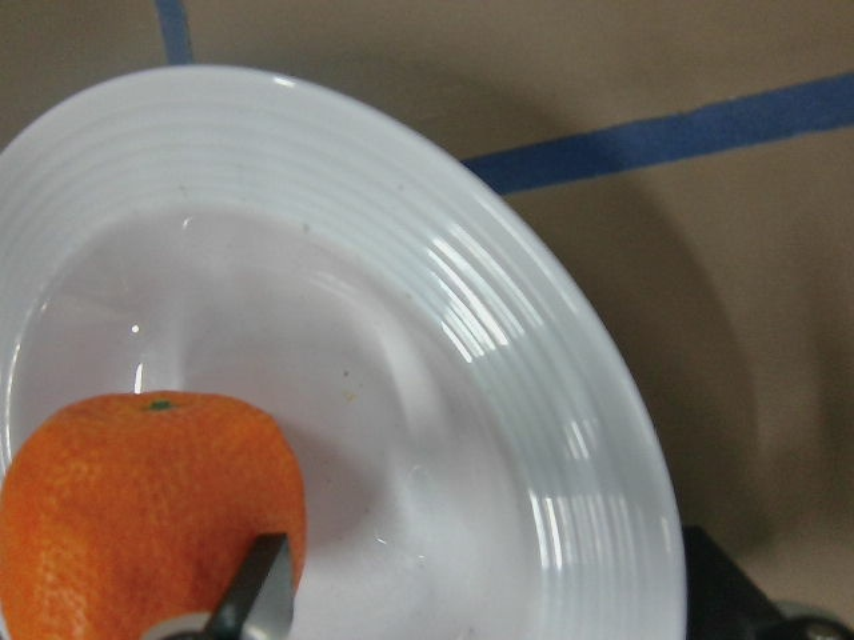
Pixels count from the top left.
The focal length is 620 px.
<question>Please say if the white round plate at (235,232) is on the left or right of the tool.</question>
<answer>left</answer>
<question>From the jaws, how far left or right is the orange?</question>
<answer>left: 7 cm</answer>
